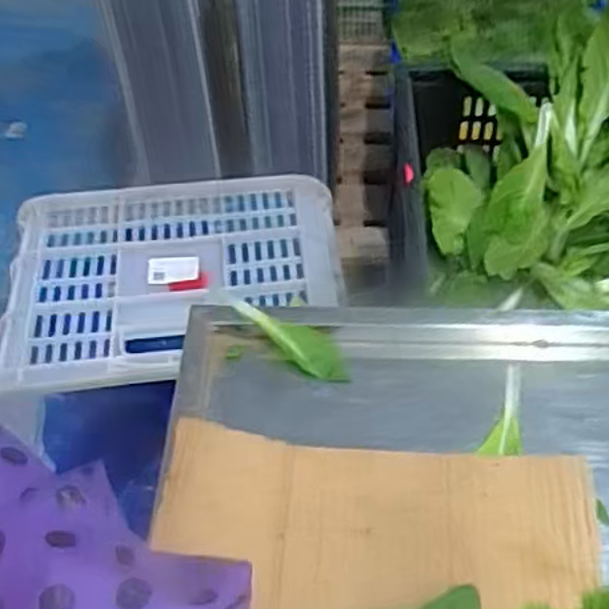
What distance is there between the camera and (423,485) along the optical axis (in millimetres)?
504

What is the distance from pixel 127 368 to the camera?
0.821m

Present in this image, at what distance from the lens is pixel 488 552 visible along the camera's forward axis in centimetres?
47.8

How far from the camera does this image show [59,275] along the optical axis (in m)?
0.934

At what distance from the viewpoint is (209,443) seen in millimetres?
501

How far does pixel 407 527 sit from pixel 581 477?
0.120 meters

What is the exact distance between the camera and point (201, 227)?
3.246 ft

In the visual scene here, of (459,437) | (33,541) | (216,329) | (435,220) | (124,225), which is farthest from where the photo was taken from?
(124,225)

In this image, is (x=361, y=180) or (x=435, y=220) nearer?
(x=435, y=220)

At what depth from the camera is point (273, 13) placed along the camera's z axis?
152.1cm

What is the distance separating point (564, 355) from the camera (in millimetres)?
591

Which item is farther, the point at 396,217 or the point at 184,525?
the point at 396,217

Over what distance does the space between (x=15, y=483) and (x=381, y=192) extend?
4.456 feet

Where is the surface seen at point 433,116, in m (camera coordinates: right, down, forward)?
(0.154, -0.220, 0.940)

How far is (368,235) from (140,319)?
2.738 feet

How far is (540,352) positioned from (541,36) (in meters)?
1.009

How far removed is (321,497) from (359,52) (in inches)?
66.90

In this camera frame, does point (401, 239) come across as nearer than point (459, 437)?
No

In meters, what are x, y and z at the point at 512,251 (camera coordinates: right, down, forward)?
(0.236, -0.060, 0.881)

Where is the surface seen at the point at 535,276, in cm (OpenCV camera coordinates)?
(26.0, -3.1, 87.0)

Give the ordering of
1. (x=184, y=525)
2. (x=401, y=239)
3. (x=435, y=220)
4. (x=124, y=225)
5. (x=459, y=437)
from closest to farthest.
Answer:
(x=184, y=525), (x=459, y=437), (x=435, y=220), (x=124, y=225), (x=401, y=239)

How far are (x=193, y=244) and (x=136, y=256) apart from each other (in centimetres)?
6.9

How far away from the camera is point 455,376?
0.580 m
